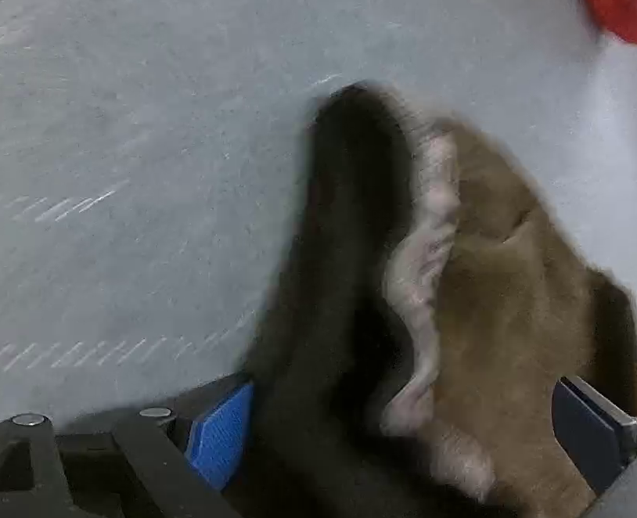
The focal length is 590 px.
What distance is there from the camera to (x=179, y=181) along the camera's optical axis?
0.134 m

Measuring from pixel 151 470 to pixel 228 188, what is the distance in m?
0.080

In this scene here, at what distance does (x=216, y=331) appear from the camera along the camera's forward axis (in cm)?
13.9

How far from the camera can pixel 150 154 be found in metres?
0.129

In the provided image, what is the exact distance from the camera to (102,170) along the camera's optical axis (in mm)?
118

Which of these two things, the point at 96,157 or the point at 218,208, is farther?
the point at 218,208

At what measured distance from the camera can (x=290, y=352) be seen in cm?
15.4

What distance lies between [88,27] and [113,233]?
4.6 centimetres

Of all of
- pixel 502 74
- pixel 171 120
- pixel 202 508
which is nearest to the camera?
pixel 202 508

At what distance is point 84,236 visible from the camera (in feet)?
0.374

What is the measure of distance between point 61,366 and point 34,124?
0.154ft

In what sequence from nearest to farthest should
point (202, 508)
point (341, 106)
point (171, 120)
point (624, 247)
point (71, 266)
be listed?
point (202, 508)
point (71, 266)
point (171, 120)
point (341, 106)
point (624, 247)

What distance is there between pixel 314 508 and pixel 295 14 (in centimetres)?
14.3

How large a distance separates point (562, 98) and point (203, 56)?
0.350 meters

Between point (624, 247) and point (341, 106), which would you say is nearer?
point (341, 106)

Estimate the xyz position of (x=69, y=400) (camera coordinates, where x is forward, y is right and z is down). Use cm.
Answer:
(10.6, -4.9, 2.7)

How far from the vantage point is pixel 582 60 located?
49.7cm

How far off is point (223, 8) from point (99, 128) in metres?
0.055

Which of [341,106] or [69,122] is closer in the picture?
[69,122]

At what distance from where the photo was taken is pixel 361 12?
0.676 ft

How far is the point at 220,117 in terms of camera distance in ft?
0.481

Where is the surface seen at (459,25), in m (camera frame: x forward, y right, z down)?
(0.275, 0.068, -0.118)

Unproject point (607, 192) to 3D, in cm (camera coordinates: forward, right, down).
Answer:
(49.1, 26.2, -6.2)
